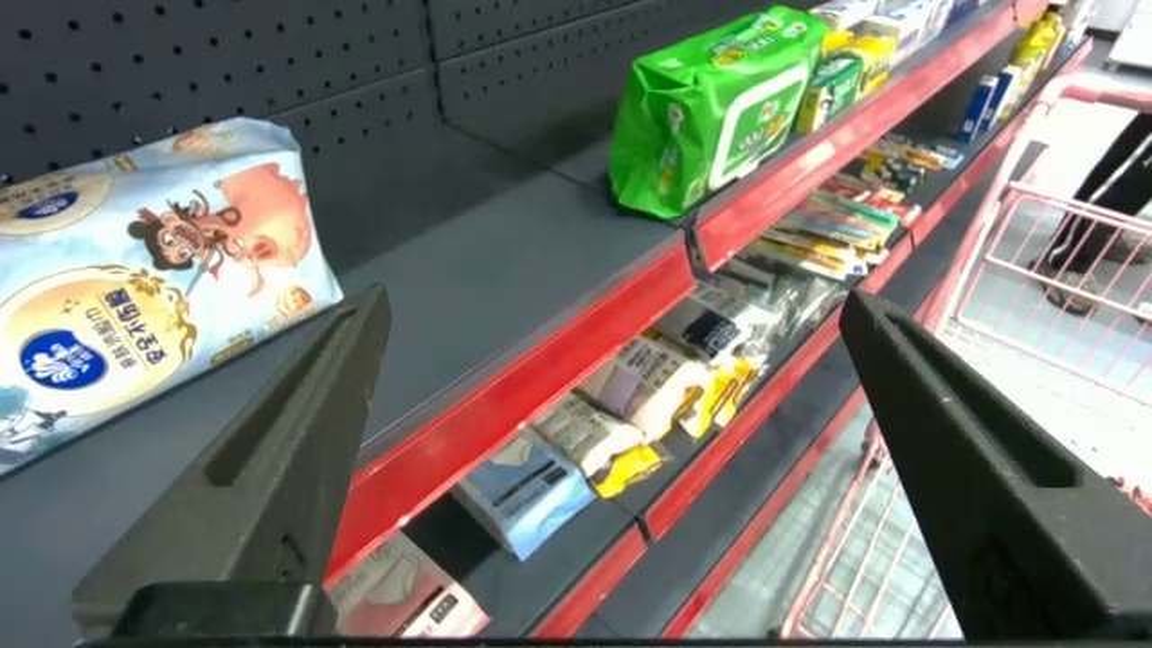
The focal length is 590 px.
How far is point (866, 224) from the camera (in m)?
1.099
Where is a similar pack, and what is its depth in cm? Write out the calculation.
Position in the image: (146, 270)
Opposite edges: (102, 158), (172, 385)
Span in the image = √((172 - 102)² + (385 - 158)²) = 238 px
Real span ≈ 12.3 cm
Depth = focal length · real span / span in the image = 590 · 12.3 / 238 = 30.5 cm
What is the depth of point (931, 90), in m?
0.721
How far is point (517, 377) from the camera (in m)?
0.344
